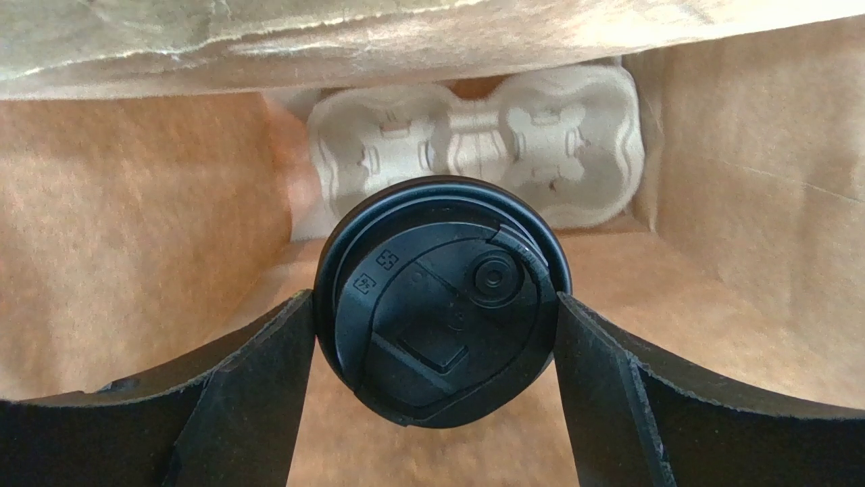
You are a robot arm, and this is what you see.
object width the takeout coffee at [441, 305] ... 8 centimetres
